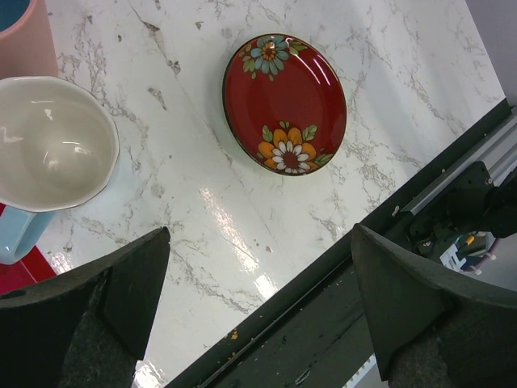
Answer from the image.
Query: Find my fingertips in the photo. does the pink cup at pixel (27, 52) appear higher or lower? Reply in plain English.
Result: In the photo, the pink cup at pixel (27, 52) appears higher than the fingertips.
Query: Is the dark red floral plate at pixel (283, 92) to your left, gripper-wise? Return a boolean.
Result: false
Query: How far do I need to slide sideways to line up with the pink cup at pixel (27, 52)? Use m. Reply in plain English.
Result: Compared with the fingertips, the pink cup at pixel (27, 52) sits off to the side by 0.149 m left.
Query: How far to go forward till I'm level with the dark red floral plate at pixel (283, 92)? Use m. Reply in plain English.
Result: Only counting the approach direction, the dark red floral plate at pixel (283, 92) is forward of the fingertip plane by 0.241 m.
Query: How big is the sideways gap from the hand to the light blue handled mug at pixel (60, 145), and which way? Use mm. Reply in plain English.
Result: Seen from the wrist camera, the light blue handled mug at pixel (60, 145) is offset from the fingertips by 182 mm left.
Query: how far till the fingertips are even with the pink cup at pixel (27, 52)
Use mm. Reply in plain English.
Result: Along the gripper's pointing direction, the pink cup at pixel (27, 52) lies ahead of the fingertips by 118 mm.
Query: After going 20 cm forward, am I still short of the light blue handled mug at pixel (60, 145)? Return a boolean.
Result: false
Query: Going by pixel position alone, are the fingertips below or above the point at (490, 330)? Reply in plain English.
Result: In the picture, the fingertips are above the point at (490, 330).
